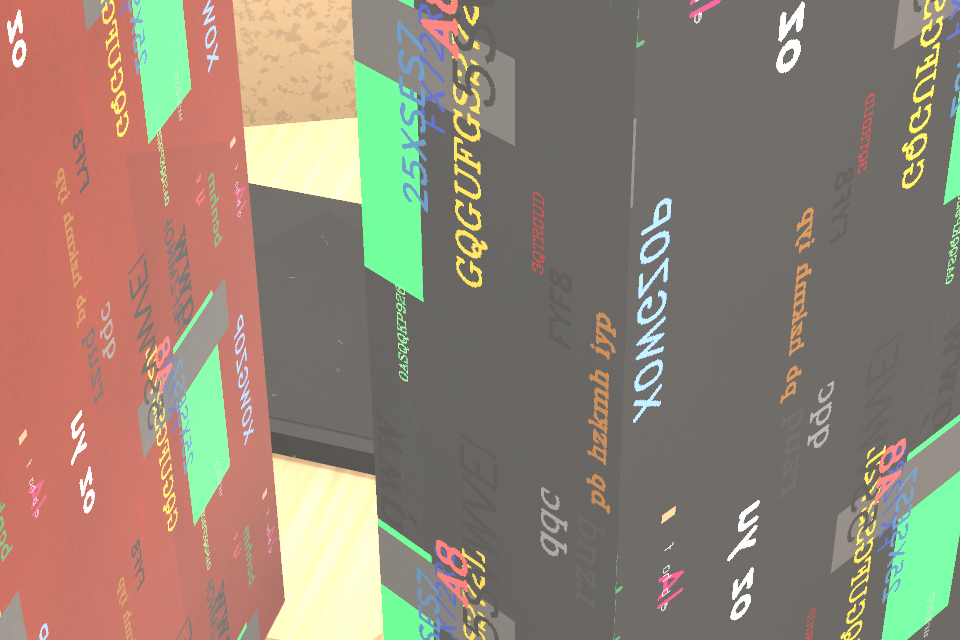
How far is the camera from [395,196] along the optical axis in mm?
228

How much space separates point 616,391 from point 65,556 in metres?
0.095

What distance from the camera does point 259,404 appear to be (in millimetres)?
342

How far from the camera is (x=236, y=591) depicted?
0.347 meters

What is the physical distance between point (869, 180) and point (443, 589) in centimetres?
6.9

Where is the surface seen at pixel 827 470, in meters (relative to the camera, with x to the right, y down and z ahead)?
(0.040, 0.017, 0.255)

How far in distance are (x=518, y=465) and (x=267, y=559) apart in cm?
13.3

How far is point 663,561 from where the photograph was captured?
236 millimetres

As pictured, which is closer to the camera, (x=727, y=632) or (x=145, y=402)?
(x=727, y=632)

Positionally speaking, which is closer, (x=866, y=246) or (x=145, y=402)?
(x=866, y=246)

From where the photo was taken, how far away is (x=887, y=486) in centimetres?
26.9

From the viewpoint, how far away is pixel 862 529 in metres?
0.269

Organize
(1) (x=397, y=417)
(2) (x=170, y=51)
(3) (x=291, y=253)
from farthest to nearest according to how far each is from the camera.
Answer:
1. (3) (x=291, y=253)
2. (2) (x=170, y=51)
3. (1) (x=397, y=417)

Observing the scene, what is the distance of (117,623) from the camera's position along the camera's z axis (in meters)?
0.301

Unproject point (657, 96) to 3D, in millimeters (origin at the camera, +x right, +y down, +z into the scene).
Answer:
(16, -20, 197)

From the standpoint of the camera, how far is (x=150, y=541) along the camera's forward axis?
308 millimetres

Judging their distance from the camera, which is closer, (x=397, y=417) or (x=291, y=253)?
(x=397, y=417)

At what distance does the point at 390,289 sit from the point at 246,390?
103 millimetres

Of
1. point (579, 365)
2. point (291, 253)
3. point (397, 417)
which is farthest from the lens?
point (291, 253)

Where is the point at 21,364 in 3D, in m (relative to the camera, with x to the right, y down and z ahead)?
(-0.053, 0.005, 0.258)

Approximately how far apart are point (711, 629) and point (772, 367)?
35mm

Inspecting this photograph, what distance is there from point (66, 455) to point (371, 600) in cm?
10.8

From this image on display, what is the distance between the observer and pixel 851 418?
0.831 feet
